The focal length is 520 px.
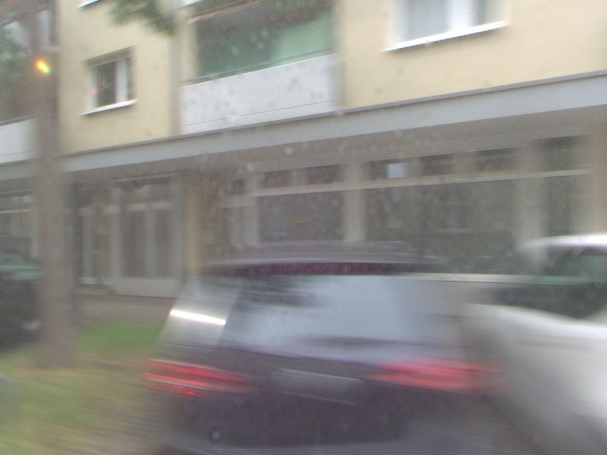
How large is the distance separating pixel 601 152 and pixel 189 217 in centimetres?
836

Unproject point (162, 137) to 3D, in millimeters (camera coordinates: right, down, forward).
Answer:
(-3410, -2095, 12606)

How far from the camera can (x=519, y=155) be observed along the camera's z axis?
28.3ft

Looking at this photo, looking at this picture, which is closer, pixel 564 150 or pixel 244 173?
pixel 564 150

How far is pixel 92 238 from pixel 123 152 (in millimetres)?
4897

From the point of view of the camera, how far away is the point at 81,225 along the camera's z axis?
14.6 metres

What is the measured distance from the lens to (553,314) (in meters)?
3.47

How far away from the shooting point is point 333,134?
8682 mm

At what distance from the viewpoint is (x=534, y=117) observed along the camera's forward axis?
745 cm

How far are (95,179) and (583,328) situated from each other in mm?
13150

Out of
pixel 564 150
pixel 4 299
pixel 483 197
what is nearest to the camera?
pixel 4 299

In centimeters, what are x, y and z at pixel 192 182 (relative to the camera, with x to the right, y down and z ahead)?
(-259, -101, 1216)

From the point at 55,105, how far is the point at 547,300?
4673 mm

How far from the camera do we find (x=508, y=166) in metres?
8.71

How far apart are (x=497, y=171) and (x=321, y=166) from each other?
3.34 metres

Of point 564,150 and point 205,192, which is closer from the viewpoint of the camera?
point 564,150

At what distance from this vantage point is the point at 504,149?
8.78 meters

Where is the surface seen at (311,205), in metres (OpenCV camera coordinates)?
(0.16, -0.44, 10.63)

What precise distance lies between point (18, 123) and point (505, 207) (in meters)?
13.3

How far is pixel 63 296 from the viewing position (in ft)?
16.8

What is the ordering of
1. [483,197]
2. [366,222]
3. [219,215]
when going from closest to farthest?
1. [483,197]
2. [366,222]
3. [219,215]

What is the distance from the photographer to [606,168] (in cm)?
802

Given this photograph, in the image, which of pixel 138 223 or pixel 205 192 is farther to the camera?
pixel 138 223
